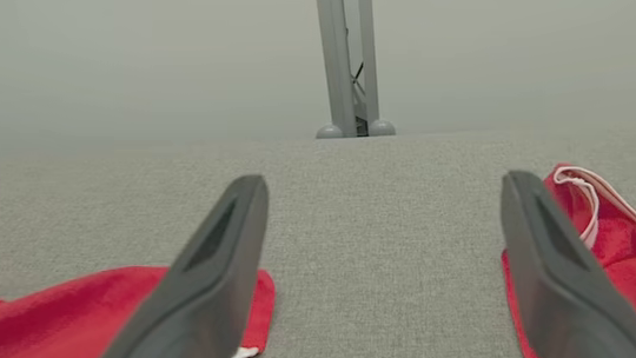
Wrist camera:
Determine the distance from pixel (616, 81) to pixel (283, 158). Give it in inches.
20.6
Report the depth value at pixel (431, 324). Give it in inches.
12.7
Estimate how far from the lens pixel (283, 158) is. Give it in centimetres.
52.2
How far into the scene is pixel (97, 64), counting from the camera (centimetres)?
83.0
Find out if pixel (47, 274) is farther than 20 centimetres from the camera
yes
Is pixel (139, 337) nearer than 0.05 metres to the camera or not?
no
